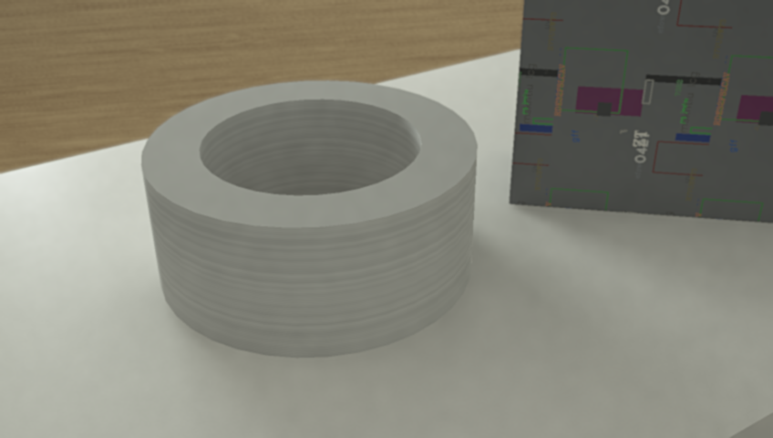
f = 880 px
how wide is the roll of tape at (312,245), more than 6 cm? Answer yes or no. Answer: Yes
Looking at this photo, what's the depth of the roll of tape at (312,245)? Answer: 25.8 cm
